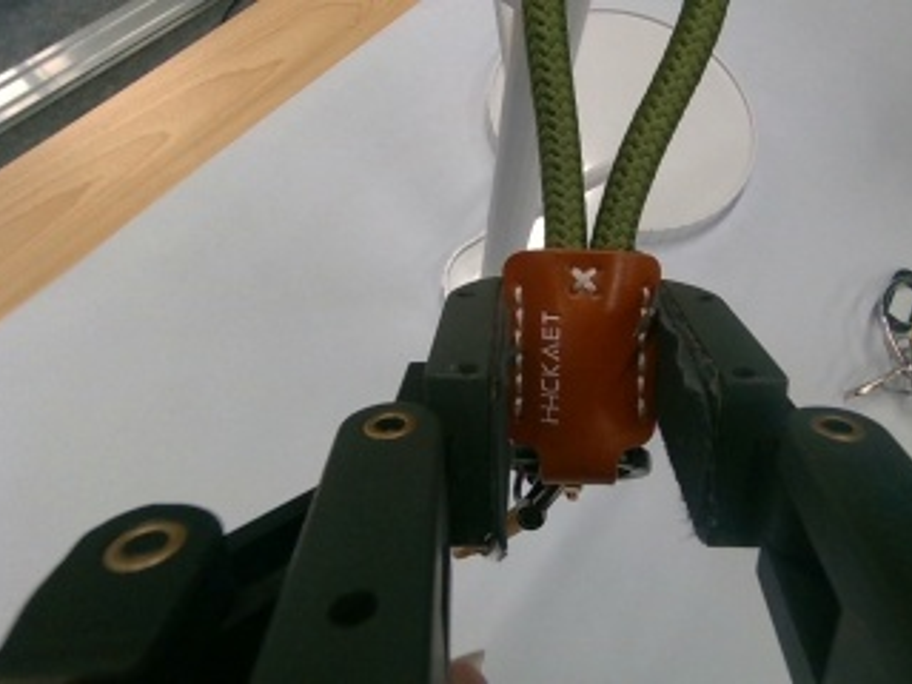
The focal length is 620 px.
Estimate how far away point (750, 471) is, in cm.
8.0
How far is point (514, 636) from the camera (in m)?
0.279
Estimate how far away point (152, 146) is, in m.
0.358
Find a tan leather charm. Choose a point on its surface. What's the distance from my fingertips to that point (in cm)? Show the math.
Where the fingertips would meet: pixel (568, 315), depth ~ 10.8 cm
Tan leather charm: pixel (577, 292), depth ~ 9.6 cm
Ahead = object depth - fingertip depth = 9.6 - 10.8 = -1.2 cm
Right of the fingertips ~ 0.1 cm
Down from the fingertips ~ -0.3 cm
Distance = sqrt(ahead**2 + right**2 + down**2) = sqrt((-1.2)**2 + 0.1**2 + (-0.3)**2) = 1.2 cm
